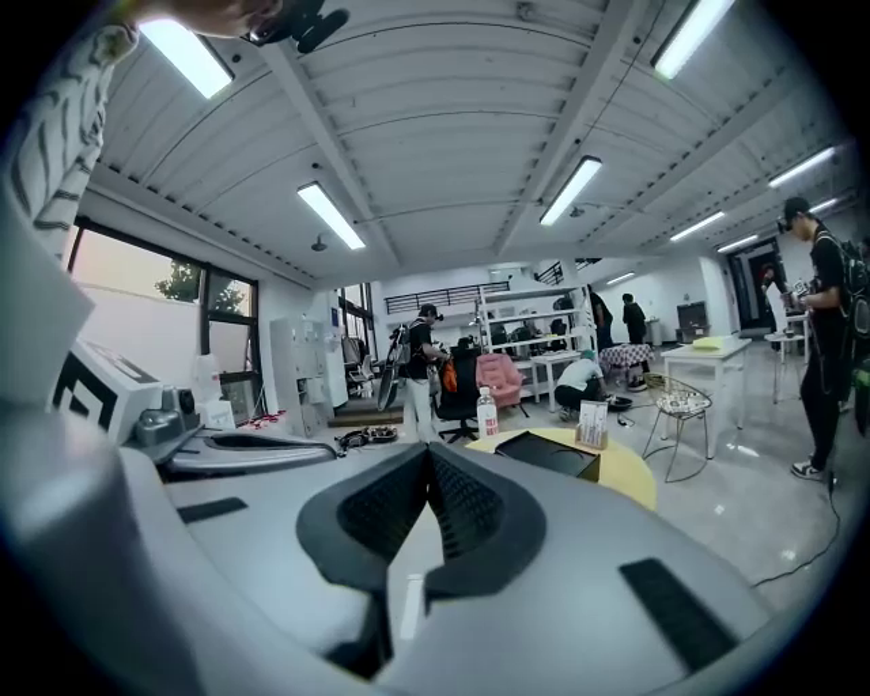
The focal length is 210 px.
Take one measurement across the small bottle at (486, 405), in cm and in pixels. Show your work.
True size ≈ 16.3 cm
Edges: (485, 386), (488, 435)
Size in the image = √((488 − 485)² + (435 − 386)²) = 49 px
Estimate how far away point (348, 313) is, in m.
5.044
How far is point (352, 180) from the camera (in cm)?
148.6
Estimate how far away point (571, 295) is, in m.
3.406
